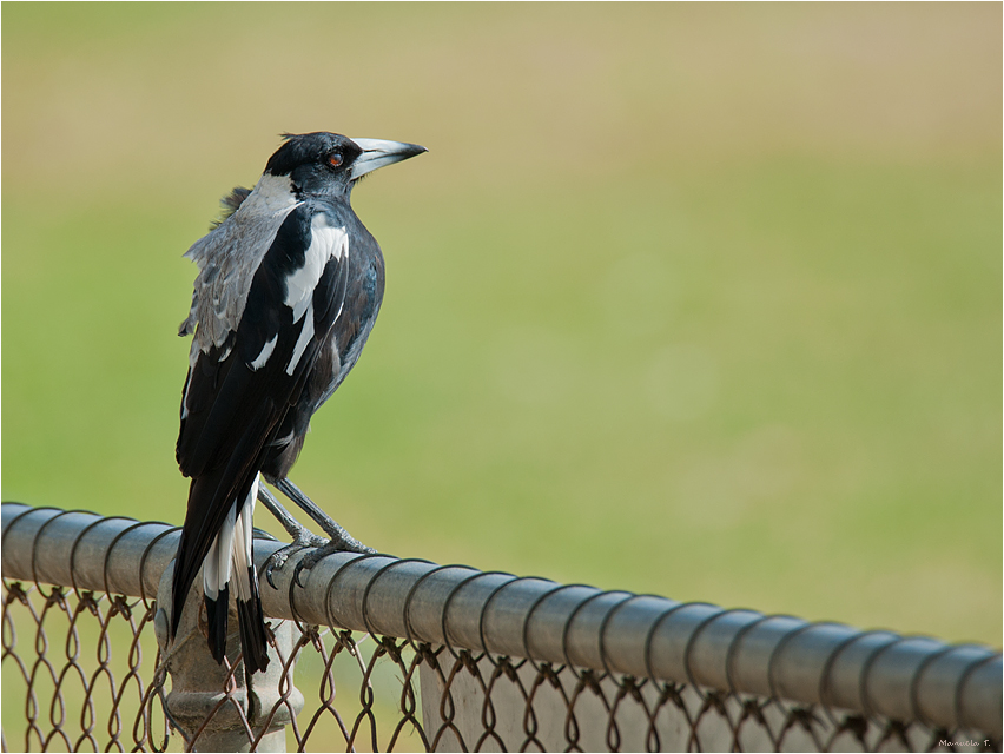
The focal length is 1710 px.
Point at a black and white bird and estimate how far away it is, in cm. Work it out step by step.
Pixel: (270, 363)
Edges: (213, 655), (322, 132)
Span in the image = sqrt((322 - 213)^2 + (655 - 132)^2) = 534 px
Real span: about 36.0 cm
Distance from the camera = focal length * real span / span in the image = 1710 * 36.0 / 534 = 115.3 cm
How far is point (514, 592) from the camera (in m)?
0.81
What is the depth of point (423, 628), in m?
0.84
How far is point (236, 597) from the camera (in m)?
0.95
